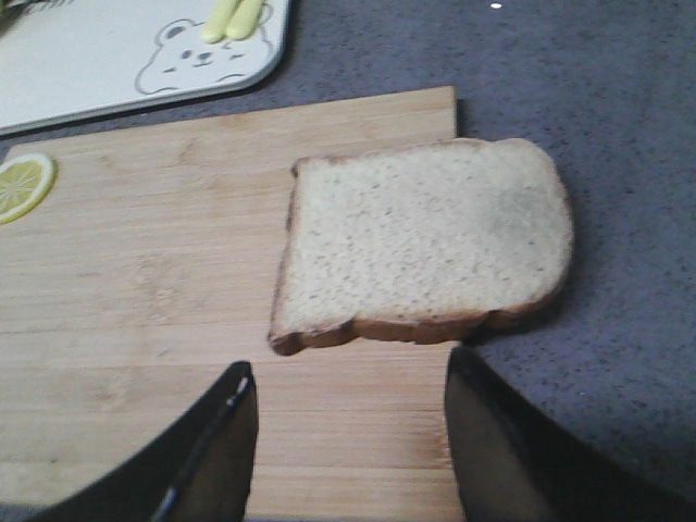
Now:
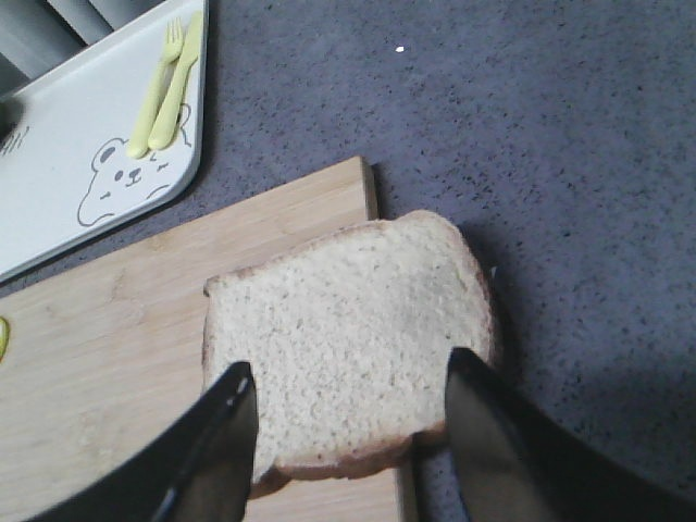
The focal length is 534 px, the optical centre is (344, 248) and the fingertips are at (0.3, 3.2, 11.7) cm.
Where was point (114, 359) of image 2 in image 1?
[179, 215]
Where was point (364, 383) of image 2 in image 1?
[448, 267]
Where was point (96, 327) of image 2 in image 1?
[159, 184]
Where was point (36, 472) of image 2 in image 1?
[82, 299]
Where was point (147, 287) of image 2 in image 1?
[219, 159]
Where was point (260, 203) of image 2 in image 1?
[344, 108]
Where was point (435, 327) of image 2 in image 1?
[520, 234]
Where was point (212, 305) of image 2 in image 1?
[300, 182]
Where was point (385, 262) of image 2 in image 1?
[479, 175]
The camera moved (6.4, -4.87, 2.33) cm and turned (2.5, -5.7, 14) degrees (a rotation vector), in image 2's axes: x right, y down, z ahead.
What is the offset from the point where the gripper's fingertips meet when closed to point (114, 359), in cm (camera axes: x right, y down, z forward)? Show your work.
In image 1: (179, 215)
Lens distortion: small
With the camera's turn undone = (179, 215) rotated by (-2.5, 5.7, -14) degrees = (235, 272)
Shift in x = 235 - 114 = 121 px
Pixels from centre = 235 - 344 = -109 px
Depth = (focal length * move right - pixels from centre * move ahead) / shift = (534 * 6.4 - (-109) * 2.33) / 121 = (3417.6 - (-253.97)) / 121 = 3671.57 / 121 = 30.3 cm
Right of the camera ≈ -12.9 cm
Down from the camera ≈ 6.2 cm
Offset = (right, down, depth) - fingertips = (-12.9, 6.2, 30.3) - (0.3, 3.2, 11.7) = (-13.2, 3.0, 18.6) cm
Would the fingertips close on that exact spot? no
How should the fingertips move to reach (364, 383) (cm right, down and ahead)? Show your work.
In image 1: (448, 267)
Lens distortion: small
With the camera's turn undone = (448, 267) rotated by (-2.5, 5.7, -14) degrees = (509, 258)
Shift in x = 509 - 364 = 145 px
Pixels from centre = 509 - 344 = 165 px
Depth = (focal length * move right - pixels from centre * move ahead) / shift = (534 * 6.4 - 165 * 2.33) / 145 = (3417.6 - 384.45) / 145 = 3033.15 / 145 = 20.9 cm
Right of the camera = (x - centre x) * depth / focal length = (364 - 344) * 20.9 / 534 = 0.8 cm
Down from the camera = (y - centre y) * depth / focal length = (383 - 248) * 20.9 / 534 = 5.3 cm
Offset = (right, down, depth) - fingertips = (0.8, 5.3, 20.9) - (0.3, 3.2, 11.7) = (0.5, 2.1, 9.2) cm
Would the fingertips close on that exact spot? no
